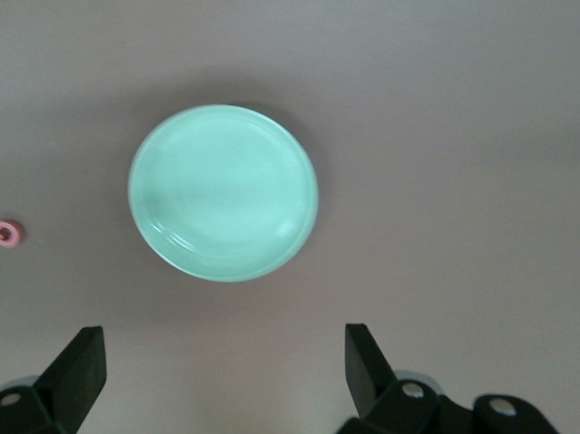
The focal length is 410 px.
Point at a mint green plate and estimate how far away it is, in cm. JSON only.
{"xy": [222, 184], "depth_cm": 45.1}
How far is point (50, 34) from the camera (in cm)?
41.1
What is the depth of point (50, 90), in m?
0.43
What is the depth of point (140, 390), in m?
0.55
